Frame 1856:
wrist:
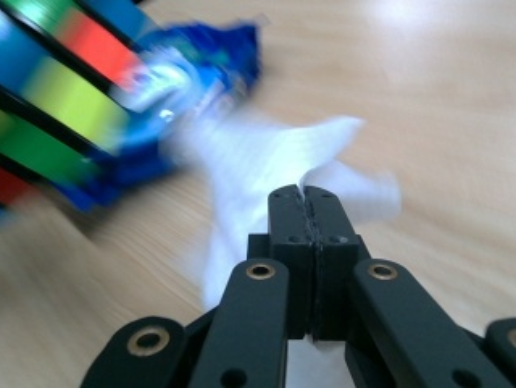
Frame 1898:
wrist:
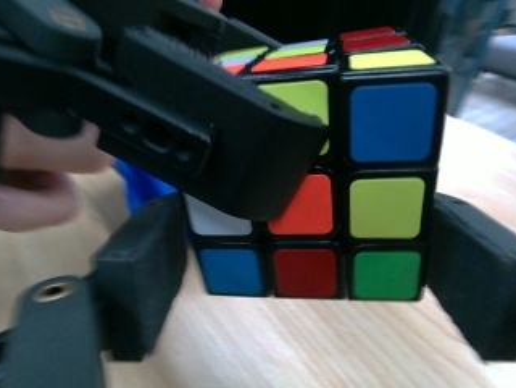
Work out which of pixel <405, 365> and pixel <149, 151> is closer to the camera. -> Pixel <149, 151>
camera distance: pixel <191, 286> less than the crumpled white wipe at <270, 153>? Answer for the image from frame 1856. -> Yep
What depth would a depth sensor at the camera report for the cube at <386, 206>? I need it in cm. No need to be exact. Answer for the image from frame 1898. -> Approximately 7 cm
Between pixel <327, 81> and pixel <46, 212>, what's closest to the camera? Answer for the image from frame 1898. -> Pixel <327, 81>
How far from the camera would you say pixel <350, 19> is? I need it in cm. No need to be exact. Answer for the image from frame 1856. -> Approximately 33 cm
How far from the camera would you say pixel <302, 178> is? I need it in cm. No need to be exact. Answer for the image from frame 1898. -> Approximately 8 cm
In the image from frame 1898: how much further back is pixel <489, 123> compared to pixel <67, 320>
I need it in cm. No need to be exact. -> Approximately 228 cm
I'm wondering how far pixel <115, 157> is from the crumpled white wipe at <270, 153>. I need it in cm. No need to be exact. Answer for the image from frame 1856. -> Approximately 10 cm
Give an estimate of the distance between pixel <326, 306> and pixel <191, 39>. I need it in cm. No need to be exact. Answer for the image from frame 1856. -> Approximately 32 cm
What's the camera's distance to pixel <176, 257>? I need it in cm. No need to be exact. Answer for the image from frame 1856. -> Approximately 20 cm
